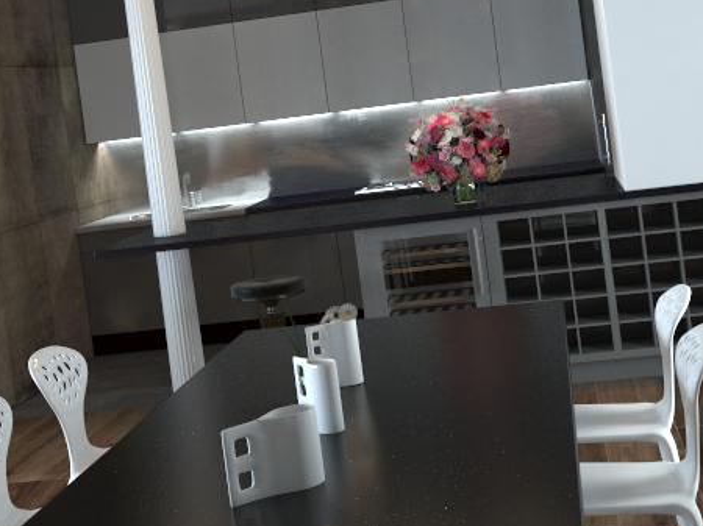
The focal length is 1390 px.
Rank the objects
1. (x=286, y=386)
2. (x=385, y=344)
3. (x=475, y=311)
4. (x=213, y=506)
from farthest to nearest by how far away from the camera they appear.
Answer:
(x=475, y=311) > (x=385, y=344) > (x=286, y=386) > (x=213, y=506)

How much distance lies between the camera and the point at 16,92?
28.4 feet

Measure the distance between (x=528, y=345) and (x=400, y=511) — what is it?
1592 millimetres

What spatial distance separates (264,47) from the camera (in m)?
9.59

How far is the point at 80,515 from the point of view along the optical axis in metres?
3.06

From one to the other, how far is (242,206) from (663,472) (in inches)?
232

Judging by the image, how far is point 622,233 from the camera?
6887mm

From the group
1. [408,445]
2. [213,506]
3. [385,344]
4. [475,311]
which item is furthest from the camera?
[475,311]

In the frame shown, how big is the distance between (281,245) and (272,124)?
1132 mm

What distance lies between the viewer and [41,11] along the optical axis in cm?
924

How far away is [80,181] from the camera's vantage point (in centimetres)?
969

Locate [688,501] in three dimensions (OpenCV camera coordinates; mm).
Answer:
(852, 601, 3626)

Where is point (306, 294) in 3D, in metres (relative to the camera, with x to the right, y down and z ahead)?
(-0.30, 0.21, 9.36)

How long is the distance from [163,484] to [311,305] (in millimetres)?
6141

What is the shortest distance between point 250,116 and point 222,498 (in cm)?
680

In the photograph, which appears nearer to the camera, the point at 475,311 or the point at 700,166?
the point at 475,311

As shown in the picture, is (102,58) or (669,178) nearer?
(669,178)

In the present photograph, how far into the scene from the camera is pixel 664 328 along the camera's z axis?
4287mm

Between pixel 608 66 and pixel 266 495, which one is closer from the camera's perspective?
pixel 266 495

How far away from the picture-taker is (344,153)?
9.98 metres

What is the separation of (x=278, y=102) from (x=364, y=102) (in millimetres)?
605

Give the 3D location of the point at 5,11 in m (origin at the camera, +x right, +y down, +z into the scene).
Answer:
(-2.19, -1.59, 8.60)

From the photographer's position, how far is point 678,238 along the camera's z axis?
680 centimetres
